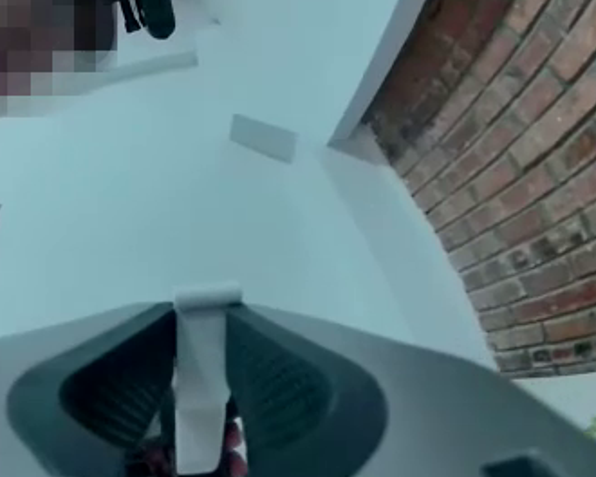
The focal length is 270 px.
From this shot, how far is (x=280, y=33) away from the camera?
0.672m

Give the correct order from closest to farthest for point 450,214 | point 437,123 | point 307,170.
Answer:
1. point 437,123
2. point 450,214
3. point 307,170

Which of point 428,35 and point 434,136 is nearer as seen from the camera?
point 428,35

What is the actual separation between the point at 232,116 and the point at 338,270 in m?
0.554

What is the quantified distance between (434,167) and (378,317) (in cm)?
39.4

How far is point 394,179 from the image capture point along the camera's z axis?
0.793 metres

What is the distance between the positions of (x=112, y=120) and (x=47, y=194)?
14.60 inches

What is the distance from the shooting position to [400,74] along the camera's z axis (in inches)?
24.53

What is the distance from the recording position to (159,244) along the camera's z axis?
2.293 ft

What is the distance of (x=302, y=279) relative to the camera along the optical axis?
0.787 m

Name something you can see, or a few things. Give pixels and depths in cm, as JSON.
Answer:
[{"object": "tape", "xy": [201, 342], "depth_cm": 11.1}]

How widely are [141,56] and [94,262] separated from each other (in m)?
0.885

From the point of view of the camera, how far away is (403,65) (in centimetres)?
60.2

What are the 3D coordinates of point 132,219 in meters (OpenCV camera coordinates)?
(-0.470, -0.038, 0.694)

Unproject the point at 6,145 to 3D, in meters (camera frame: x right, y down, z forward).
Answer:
(-1.099, -0.305, 0.606)

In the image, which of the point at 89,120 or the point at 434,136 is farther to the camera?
the point at 89,120

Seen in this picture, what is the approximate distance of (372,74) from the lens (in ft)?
1.879

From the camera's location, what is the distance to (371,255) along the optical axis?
2.339ft
